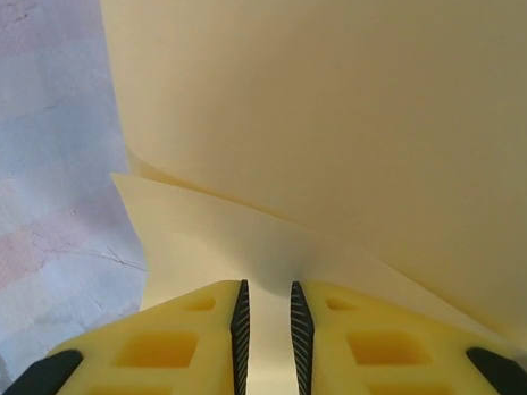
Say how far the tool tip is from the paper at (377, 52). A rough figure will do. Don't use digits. Six centimetres.
